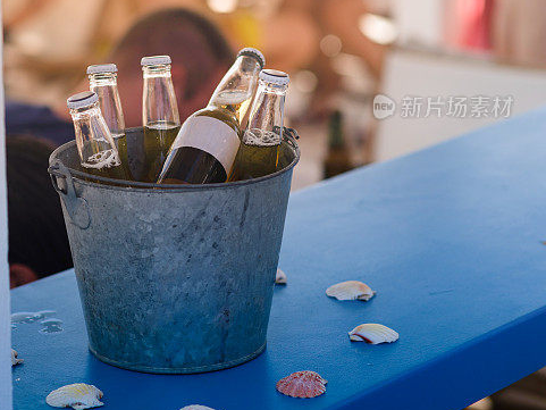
Q: Quick one: is the green glass bottle at [215, 127] under 0.03 m wide?
A: No.
Q: Please check if the galvanized metal bucket at [174, 262]'s width goes beyond 0.1 m.
A: Yes.
Q: Report the point-to-point distance between the galvanized metal bucket at [174, 262] and the green glass bottle at [215, 127]. (in metres)
A: Around 0.15 m.
Q: What is the depth value of the seashell at [75, 396]? (in metres)
A: Around 1.74 m.
Q: Compute the depth of the galvanized metal bucket at [174, 262] in camera coordinates. (in metres)
A: Around 1.73 m.
